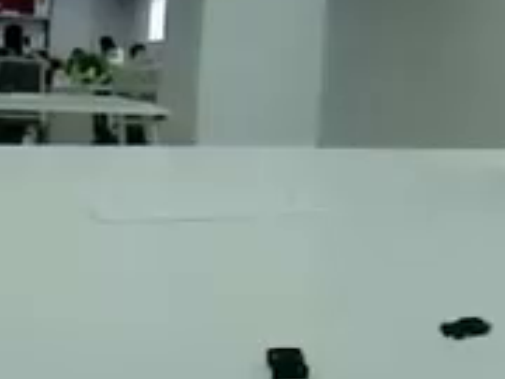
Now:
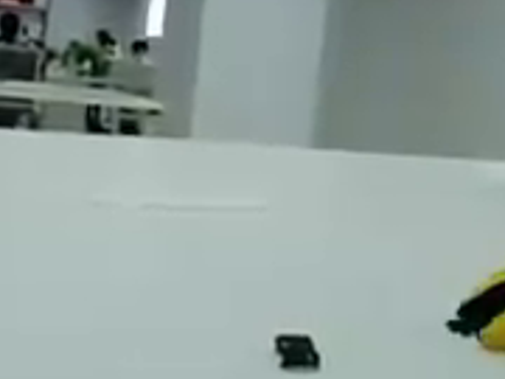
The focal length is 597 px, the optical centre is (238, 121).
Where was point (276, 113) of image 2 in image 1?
[281, 113]
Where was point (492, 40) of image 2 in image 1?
[493, 28]
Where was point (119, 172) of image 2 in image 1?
[119, 184]
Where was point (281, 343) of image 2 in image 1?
[272, 356]
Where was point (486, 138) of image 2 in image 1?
[492, 127]
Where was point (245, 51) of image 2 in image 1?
[247, 52]
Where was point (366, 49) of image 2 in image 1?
[368, 43]
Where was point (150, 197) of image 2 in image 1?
[150, 209]
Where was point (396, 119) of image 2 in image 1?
[402, 111]
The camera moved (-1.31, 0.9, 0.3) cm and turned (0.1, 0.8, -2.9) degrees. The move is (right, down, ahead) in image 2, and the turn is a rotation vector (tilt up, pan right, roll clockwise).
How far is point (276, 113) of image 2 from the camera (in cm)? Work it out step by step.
In image 1: (281, 113)
Lens distortion: small
Corrected for the turn = (281, 113) rotated by (-0.1, -0.8, 2.9) degrees = (273, 116)
Disparity in x = 273 - 276 = -3 px, too small to triangulate
Depth: about 333.2 cm
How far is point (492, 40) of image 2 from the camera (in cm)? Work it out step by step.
In image 1: (493, 28)
Lens distortion: too large to triangulate
Depth: about 298.4 cm
